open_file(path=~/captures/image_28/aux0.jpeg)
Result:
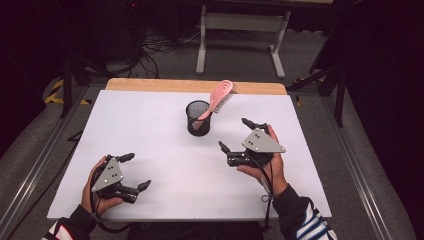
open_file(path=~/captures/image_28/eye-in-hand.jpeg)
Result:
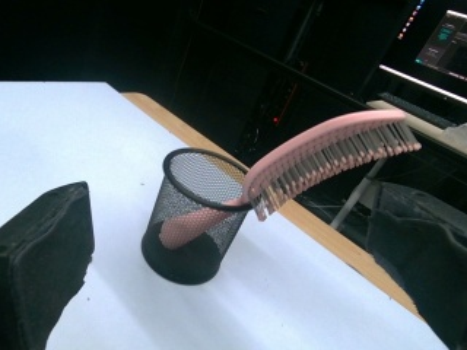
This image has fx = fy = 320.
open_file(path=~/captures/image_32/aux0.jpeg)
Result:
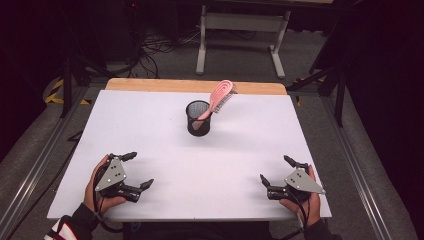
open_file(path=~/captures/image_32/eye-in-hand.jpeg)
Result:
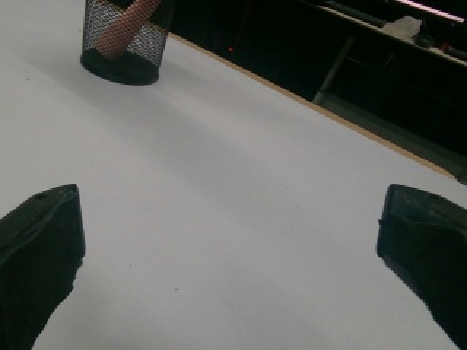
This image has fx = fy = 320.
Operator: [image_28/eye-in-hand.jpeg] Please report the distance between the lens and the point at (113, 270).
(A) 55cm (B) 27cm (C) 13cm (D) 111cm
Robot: (B) 27cm
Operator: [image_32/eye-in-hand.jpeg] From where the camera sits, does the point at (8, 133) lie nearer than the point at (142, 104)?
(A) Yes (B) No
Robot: (A) Yes
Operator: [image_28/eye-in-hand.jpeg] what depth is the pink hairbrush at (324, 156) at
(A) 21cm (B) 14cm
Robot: (A) 21cm
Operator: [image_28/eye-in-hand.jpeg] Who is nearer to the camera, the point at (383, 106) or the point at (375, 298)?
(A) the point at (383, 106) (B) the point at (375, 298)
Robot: (B) the point at (375, 298)
